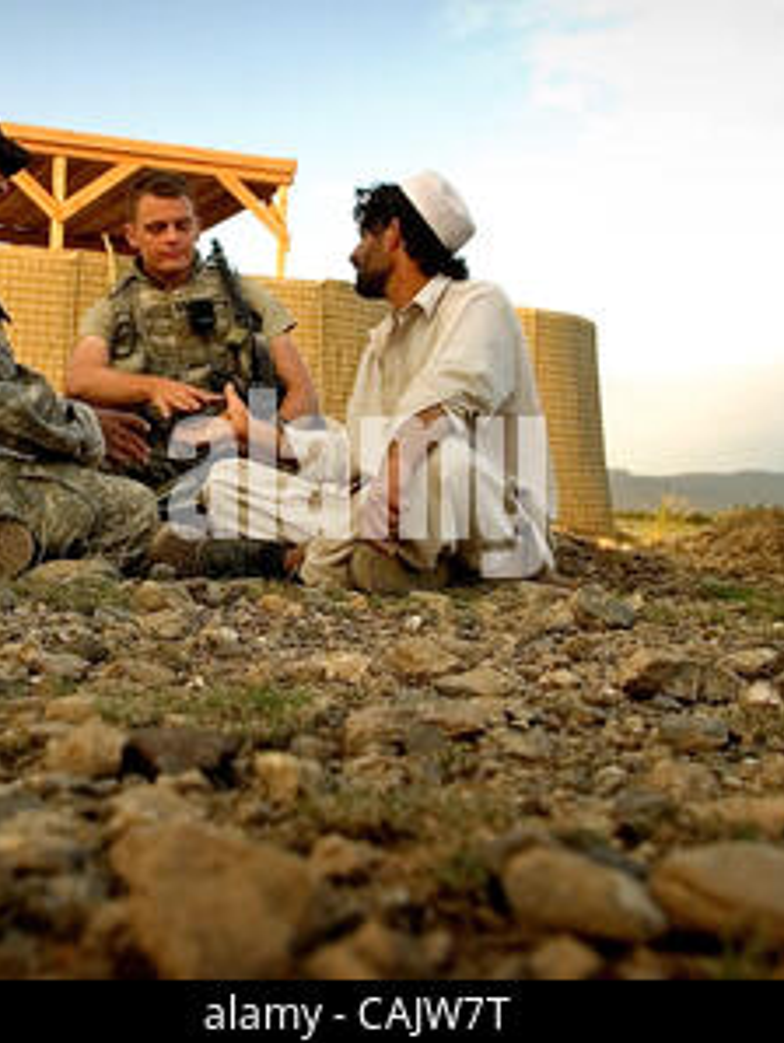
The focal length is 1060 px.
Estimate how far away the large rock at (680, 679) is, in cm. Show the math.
Edges: (618, 671), (743, 681)
Actual size ≈ 25.4 cm
Apparent size = sqrt((743 - 618)^2 + (681 - 671)^2) = 125 px
Depth = focal length * actual size / apparent size = 1060 * 25.4 / 125 = 215.4 cm
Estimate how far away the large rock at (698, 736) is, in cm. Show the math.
Edges: (657, 733), (730, 733)
Actual size ≈ 12.2 cm
Apparent size = 730 - 657 = 73 px
Depth = focal length * actual size / apparent size = 1060 * 12.2 / 73 = 177.2 cm
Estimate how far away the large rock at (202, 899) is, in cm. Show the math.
Edges: (127, 900), (323, 900)
Actual size ≈ 17.3 cm
Apparent size = 323 - 127 = 196 px
Depth = focal length * actual size / apparent size = 1060 * 17.3 / 196 = 93.6 cm
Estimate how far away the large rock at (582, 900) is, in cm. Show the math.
Edges: (500, 883), (662, 913)
Actual size ≈ 15.5 cm
Apparent size = sqrt((662 - 500)^2 + (913 - 883)^2) = 165 px
Depth = focal length * actual size / apparent size = 1060 * 15.5 / 165 = 99.6 cm
